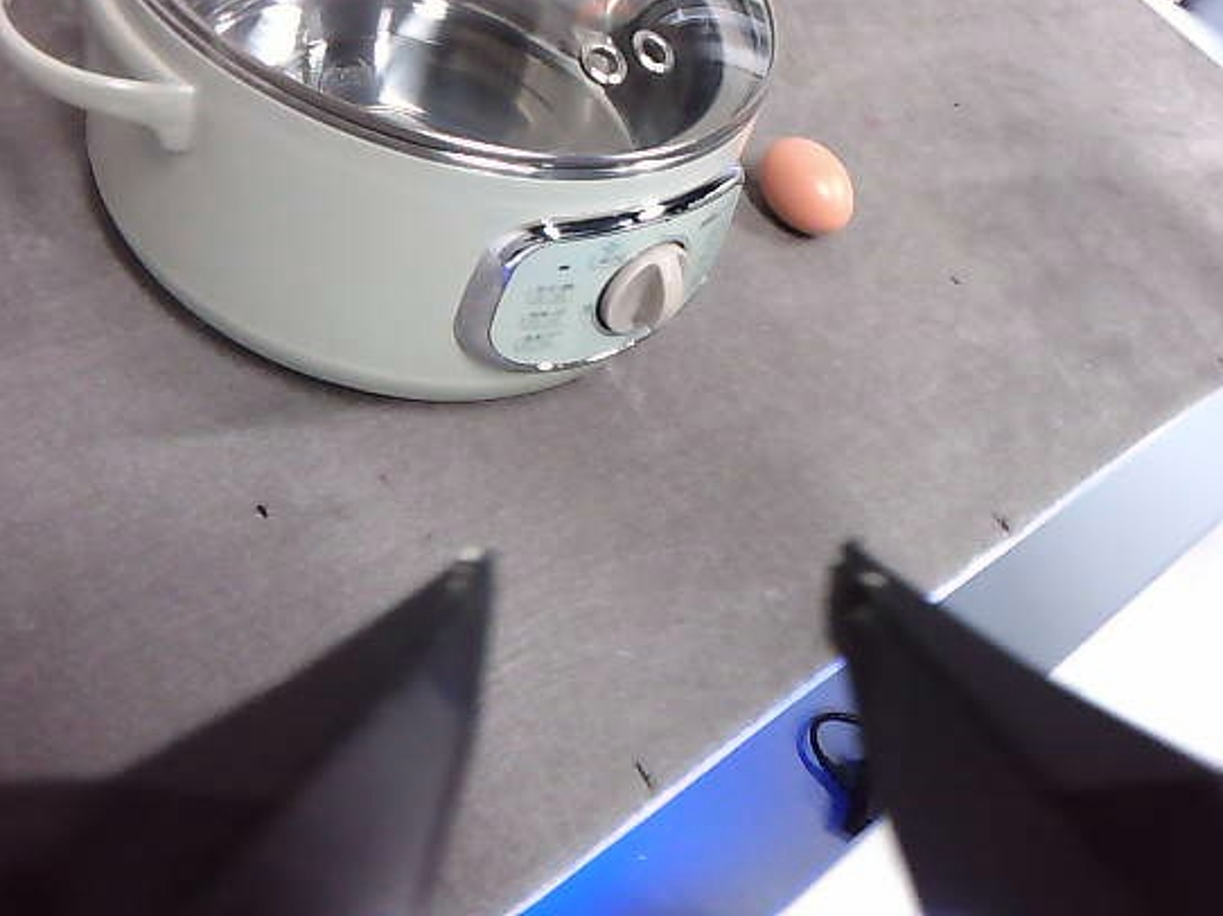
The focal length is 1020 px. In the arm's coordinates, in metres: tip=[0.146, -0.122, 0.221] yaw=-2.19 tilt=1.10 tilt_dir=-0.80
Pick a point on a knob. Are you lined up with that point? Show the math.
Knob: pixel (644, 294)
Spot straight below the gripper: below the image
Error right in the image: about 0.037 m
Error up in the image: about 0.188 m
Image right, in the arm's axes = (cos(yaw), sin(yaw)) = (cos(-2.19), sin(-2.19)) = (-0.580, -0.814)
Image up, in the arm's axes = (-sin(yaw), cos(yaw)) = (0.814, -0.580)
Move = error right * image right + error up * image up = 0.037 * (-0.580, -0.814) + 0.188 * (0.814, -0.580) = (0.132, -0.139) m
Goal = tip + move = (0.146, -0.122) + (0.132, -0.139) = (0.278, -0.261) m
Length of the move = sqrt(0.132^2 + (-0.139)^2) = 0.192 m
Lined up (within 0.02 m)? 0.192 >= 0.02, so no
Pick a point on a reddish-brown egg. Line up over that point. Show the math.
Reddish-brown egg: pixel (806, 183)
Spot straight below the gripper: below the image
Error right in the image: about 0.143 m
Error up in the image: about 0.361 m
Image right, in the arm's axes = (cos(yaw), sin(yaw)) = (cos(-2.19), sin(-2.19)) = (-0.580, -0.814)
Image up, in the arm's axes = (-sin(yaw), cos(yaw)) = (0.814, -0.580)
Move = error right * image right + error up * image up = 0.143 * (-0.580, -0.814) + 0.361 * (0.814, -0.580) = (0.211, -0.326) m
Goal = tip + move = (0.146, -0.122) + (0.211, -0.326) = (0.357, -0.448) m
Length of the move = sqrt(0.211^2 + (-0.326)^2) = 0.388 m
Lined up before moving (within 0.02 m)? 0.388 >= 0.02, so no
